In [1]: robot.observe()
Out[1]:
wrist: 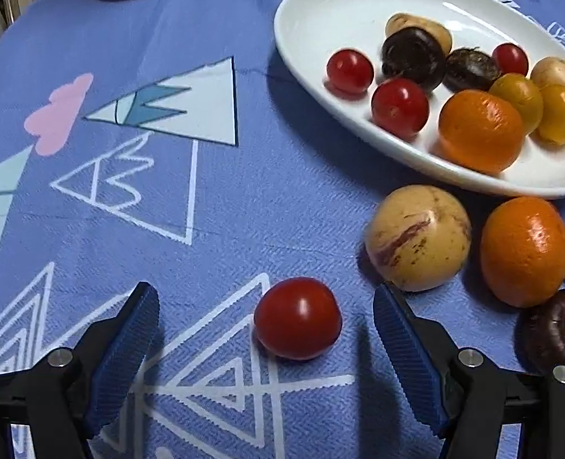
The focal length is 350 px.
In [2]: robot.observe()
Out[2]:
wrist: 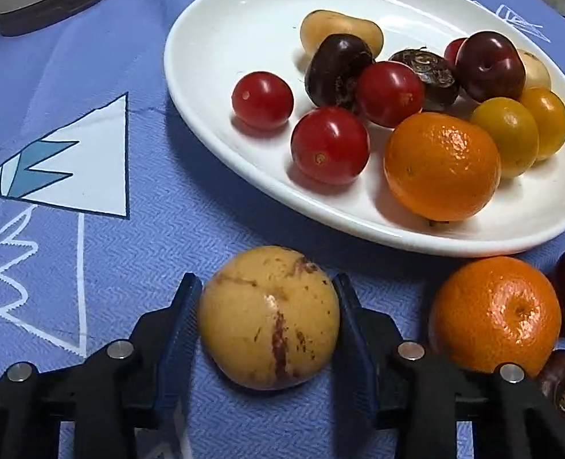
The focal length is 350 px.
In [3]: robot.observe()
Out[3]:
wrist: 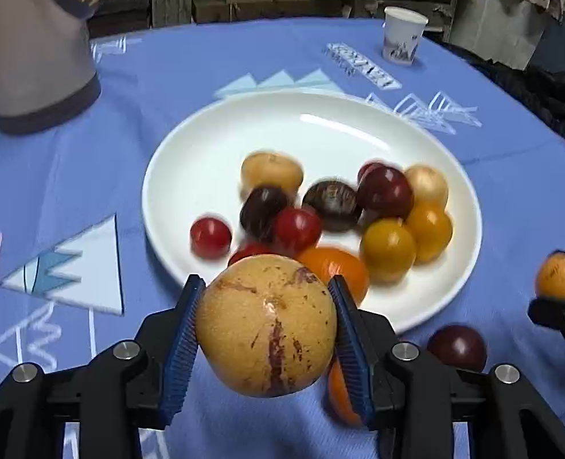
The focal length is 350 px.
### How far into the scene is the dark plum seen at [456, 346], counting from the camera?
175mm

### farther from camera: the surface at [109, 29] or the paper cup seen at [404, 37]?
the surface at [109, 29]

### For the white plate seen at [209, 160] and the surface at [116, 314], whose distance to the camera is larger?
the white plate seen at [209, 160]

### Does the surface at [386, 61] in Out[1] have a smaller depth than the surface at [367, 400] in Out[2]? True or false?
false

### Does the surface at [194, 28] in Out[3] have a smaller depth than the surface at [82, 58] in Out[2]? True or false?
false

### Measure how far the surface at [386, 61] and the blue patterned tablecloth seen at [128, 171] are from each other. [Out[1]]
163mm

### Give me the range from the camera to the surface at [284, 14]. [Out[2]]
218mm

